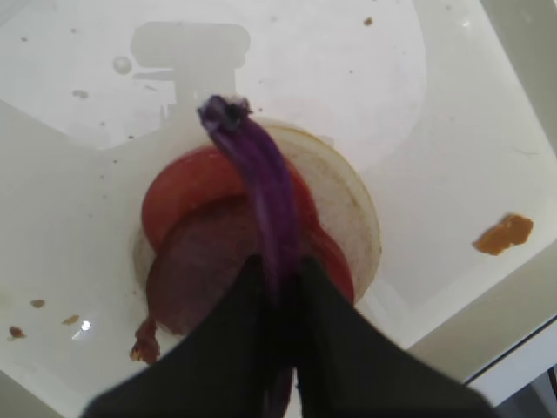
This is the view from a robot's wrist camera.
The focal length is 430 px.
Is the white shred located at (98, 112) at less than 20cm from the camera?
White shred not found
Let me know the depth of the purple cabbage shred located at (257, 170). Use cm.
10.5
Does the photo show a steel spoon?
No
